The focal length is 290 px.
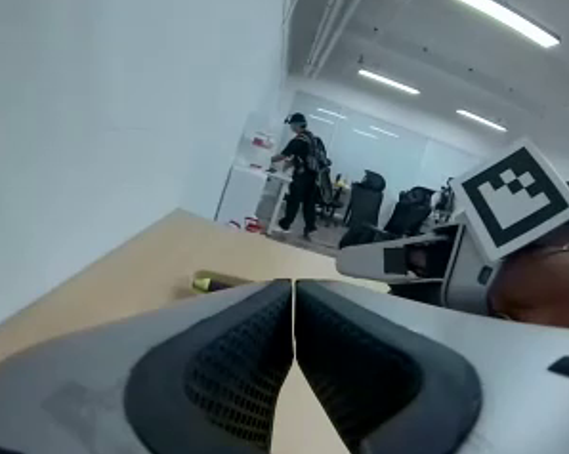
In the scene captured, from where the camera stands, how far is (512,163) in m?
0.160

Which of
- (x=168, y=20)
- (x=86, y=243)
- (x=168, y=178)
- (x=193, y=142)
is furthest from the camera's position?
(x=193, y=142)

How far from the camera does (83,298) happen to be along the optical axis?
18.75 inches

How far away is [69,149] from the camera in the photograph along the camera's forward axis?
1.225 ft

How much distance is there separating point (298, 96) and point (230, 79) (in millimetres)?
3466

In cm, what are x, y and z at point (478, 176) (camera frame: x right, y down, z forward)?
(13.5, -2.8, 17.8)

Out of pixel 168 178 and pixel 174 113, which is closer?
pixel 174 113

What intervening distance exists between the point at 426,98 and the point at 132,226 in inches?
193.67

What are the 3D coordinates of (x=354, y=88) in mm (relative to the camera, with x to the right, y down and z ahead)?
(1151, -2185, 4168)

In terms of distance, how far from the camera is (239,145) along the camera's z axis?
209.7 centimetres

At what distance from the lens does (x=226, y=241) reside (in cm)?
98.4

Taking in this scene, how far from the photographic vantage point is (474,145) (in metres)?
4.431

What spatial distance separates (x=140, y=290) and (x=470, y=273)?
0.582 meters

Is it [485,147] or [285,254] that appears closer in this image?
[285,254]

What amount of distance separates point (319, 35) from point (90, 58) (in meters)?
3.431

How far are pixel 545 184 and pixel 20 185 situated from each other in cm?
53.2

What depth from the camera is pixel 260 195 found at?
2.223 m

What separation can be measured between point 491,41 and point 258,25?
3.712 metres

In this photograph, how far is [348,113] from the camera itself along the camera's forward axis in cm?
430.5

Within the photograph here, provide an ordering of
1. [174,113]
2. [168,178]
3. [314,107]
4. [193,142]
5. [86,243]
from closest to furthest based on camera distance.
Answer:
[86,243] < [174,113] < [168,178] < [193,142] < [314,107]

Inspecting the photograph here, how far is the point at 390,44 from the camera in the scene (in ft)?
12.712

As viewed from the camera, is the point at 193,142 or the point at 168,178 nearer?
the point at 168,178

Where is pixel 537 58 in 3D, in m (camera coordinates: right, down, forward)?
(3.587, -2.066, 2.725)
